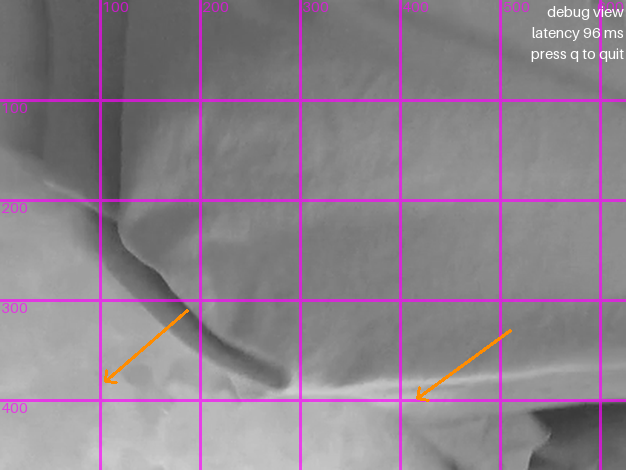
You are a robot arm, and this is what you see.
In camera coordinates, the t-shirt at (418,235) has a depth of 17.4 cm.
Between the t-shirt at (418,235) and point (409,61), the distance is 4.8 cm.
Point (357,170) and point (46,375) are 10.7 cm apart.
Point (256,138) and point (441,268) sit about 6.6 cm from each other.
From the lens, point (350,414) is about 24.7 cm away.
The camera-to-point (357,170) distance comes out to 16.3 cm.
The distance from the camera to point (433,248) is 17.6 cm.
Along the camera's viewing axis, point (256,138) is 15.6 cm out.
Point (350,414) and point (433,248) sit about 10.2 cm from each other.
